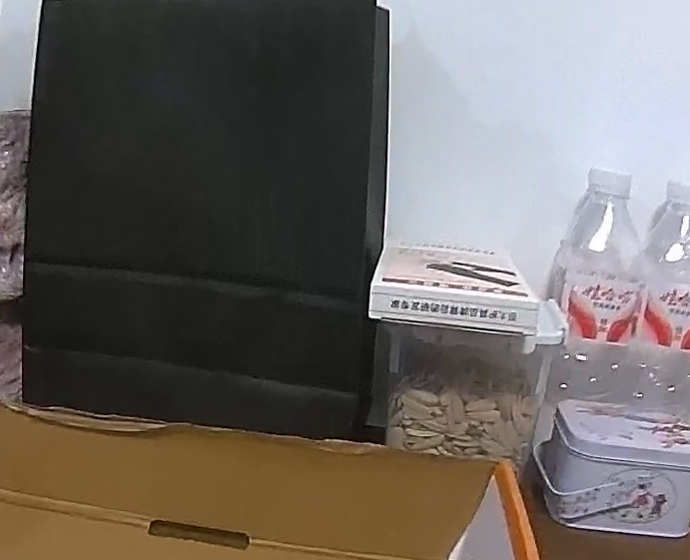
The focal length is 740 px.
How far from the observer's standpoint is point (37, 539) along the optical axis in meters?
0.372

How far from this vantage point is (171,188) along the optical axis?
490 millimetres

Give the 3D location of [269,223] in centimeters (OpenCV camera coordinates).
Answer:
(-4.8, -3.7, 47.9)

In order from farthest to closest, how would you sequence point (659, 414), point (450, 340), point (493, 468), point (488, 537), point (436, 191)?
point (436, 191)
point (659, 414)
point (450, 340)
point (493, 468)
point (488, 537)

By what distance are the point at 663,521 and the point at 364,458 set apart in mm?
224

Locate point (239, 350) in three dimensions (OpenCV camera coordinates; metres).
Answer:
(-0.071, 0.048, 0.498)

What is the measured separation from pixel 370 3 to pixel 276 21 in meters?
0.064

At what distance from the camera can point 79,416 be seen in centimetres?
39.7

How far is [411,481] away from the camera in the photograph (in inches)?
15.10

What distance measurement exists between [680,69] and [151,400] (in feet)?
1.556

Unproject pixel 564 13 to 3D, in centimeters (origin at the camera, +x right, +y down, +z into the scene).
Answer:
(17.2, -20.7, 53.1)

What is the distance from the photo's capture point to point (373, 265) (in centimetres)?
48.3

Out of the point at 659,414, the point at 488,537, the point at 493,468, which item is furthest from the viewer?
the point at 659,414

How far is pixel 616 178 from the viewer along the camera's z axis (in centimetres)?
51.3

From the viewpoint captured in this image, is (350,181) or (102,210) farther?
(102,210)

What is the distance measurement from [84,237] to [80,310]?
5.4cm

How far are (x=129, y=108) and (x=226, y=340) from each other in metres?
0.174

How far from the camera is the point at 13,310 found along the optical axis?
54.5cm

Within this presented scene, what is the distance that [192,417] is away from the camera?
1.667 ft

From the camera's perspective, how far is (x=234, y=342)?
0.498 metres

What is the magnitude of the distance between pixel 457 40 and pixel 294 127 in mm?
170

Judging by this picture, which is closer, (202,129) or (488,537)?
(488,537)

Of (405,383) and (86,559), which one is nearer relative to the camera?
(86,559)
